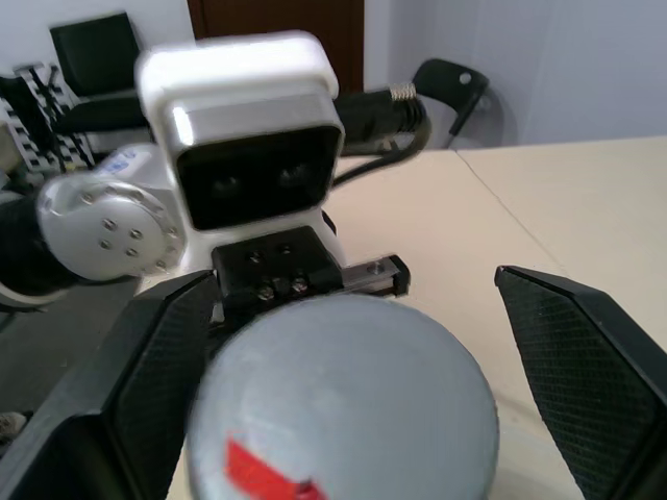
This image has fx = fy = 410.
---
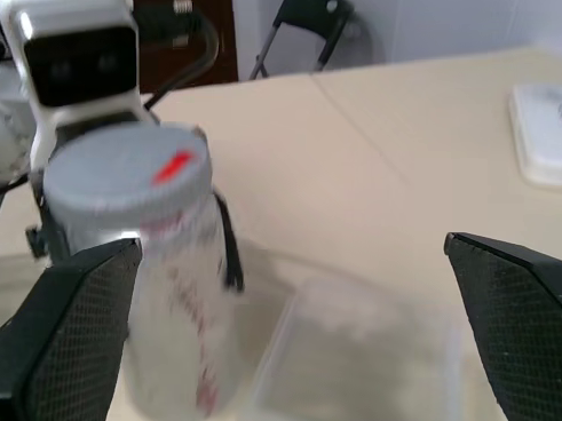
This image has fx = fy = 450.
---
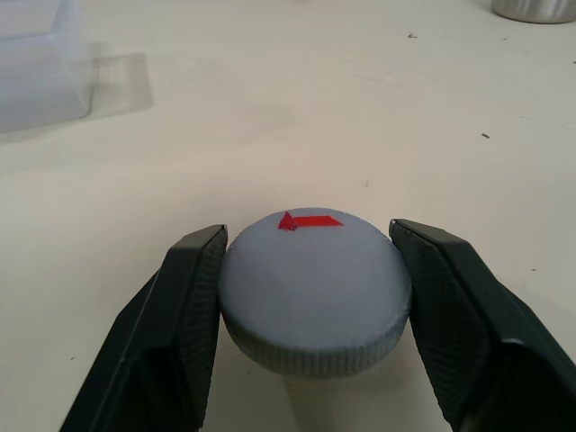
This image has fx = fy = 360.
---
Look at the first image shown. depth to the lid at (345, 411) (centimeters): 6
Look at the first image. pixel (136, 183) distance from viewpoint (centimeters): 20
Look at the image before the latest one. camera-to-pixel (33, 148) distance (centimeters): 20
